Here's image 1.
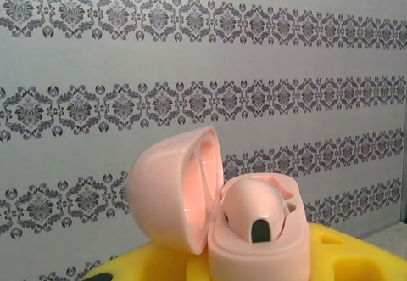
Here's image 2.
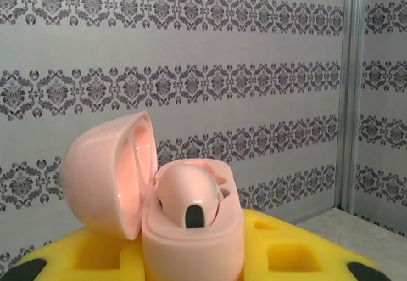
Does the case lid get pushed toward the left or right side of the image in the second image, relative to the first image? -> left
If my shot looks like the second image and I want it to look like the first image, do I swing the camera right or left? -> left
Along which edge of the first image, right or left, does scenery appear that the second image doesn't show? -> left
